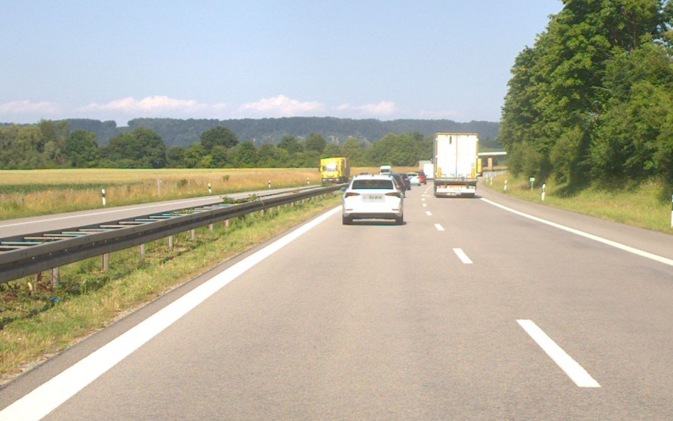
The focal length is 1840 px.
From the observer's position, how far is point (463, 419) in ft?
37.5

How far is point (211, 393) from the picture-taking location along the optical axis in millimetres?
12645

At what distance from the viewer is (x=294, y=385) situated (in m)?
13.2

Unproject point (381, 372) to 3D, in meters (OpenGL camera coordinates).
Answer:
(0.35, -1.23, -14.09)

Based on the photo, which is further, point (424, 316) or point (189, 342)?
point (424, 316)

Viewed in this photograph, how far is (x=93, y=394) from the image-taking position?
12.6m

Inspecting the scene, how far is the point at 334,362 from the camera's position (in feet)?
48.5

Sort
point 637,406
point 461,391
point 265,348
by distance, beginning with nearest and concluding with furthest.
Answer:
point 637,406
point 461,391
point 265,348

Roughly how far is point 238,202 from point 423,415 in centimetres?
3516

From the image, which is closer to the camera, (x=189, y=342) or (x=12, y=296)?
(x=189, y=342)

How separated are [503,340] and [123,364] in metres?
3.90

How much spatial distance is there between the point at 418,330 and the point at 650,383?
4.66 meters

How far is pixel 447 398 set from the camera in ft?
41.0

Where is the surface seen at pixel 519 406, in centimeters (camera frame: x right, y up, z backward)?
(120, -127, -1204)

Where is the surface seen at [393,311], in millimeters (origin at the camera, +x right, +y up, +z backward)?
(617, -1080, -19871)

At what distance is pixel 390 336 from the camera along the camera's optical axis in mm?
17051

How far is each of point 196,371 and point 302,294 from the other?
880 cm

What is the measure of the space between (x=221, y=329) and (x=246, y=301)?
3.43 m

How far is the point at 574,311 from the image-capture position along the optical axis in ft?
65.7

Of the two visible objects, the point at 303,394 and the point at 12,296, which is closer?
the point at 303,394

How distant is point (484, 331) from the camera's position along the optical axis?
699 inches

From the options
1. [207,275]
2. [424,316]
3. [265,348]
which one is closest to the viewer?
[265,348]

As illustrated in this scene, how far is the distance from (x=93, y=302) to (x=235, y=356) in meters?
5.51
